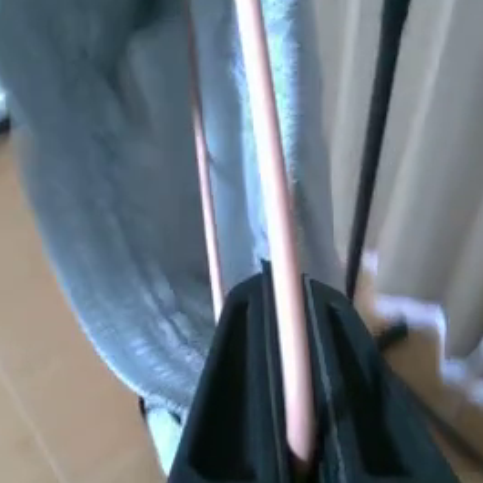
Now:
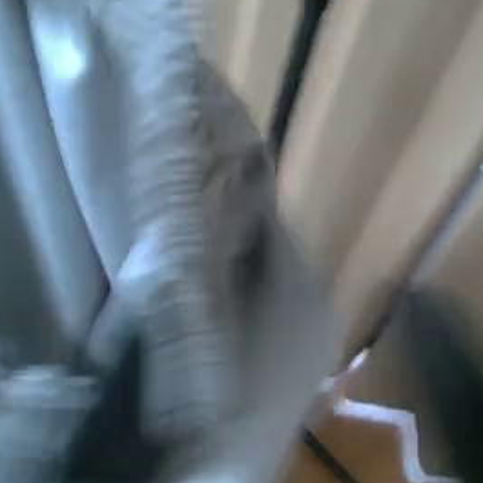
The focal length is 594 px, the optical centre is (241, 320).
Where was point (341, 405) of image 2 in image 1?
[475, 394]
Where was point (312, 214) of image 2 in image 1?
[427, 207]
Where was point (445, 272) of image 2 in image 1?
out of view
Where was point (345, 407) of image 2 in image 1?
[478, 395]
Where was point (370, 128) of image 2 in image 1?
[472, 120]
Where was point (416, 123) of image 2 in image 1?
out of view
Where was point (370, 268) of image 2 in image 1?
out of view
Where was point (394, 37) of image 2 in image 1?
out of view
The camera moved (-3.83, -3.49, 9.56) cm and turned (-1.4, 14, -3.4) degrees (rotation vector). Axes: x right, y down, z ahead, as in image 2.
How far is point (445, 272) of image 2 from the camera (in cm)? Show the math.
Match in image 1: out of view, so can't triangulate
Depth: about 88.1 cm
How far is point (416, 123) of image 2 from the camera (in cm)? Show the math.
Match in image 1: out of view, so can't triangulate
Depth: about 73.6 cm
